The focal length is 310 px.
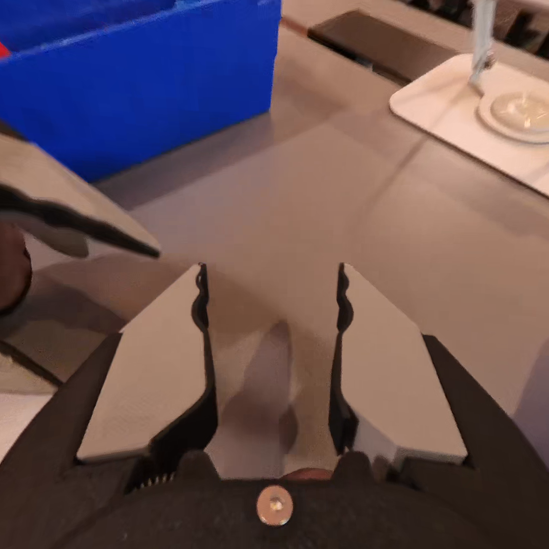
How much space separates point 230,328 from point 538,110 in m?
0.373

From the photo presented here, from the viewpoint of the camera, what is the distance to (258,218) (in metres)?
0.258

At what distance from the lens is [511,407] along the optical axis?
0.178 metres

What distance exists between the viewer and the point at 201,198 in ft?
0.886

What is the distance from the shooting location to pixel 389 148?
1.002ft

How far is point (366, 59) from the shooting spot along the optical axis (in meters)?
0.398

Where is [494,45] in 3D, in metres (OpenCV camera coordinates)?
(0.280, -0.289, 0.413)

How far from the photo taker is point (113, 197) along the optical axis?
27.1 centimetres

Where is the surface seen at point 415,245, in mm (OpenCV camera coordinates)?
(110, -22, 243)

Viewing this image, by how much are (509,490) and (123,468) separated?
0.071 meters

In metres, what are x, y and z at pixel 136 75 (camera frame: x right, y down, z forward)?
(-0.101, -0.144, 0.235)

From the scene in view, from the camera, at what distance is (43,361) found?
19.2cm

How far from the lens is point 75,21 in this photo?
0.347 metres

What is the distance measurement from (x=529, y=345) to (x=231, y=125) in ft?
1.036

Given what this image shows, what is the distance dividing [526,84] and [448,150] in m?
0.151

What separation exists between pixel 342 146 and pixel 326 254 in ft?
0.430

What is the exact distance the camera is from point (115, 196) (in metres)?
0.271
